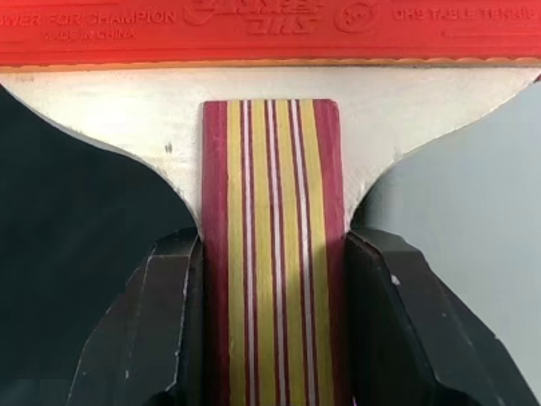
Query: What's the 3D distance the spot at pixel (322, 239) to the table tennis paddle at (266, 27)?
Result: 1.7 inches
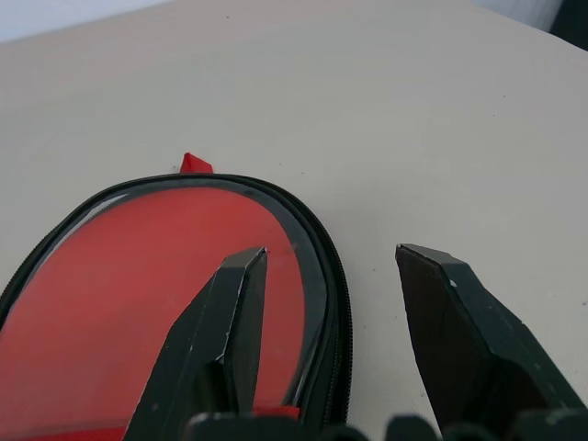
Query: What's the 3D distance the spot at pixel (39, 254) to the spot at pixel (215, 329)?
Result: 7.3 inches
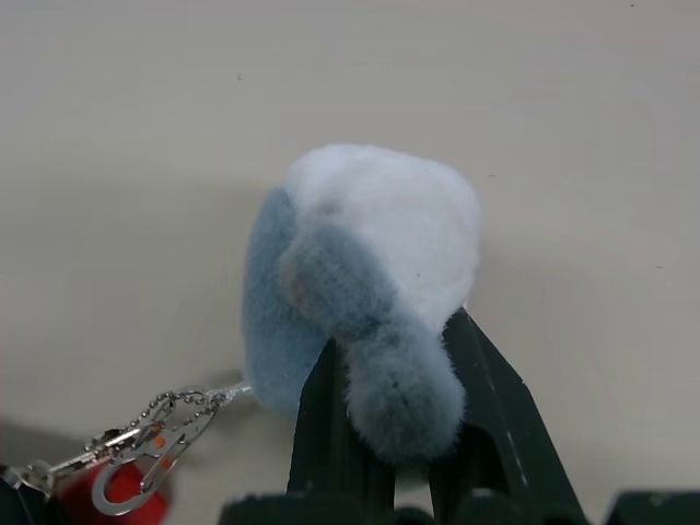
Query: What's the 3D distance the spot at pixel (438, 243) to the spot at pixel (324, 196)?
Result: 0.9 inches
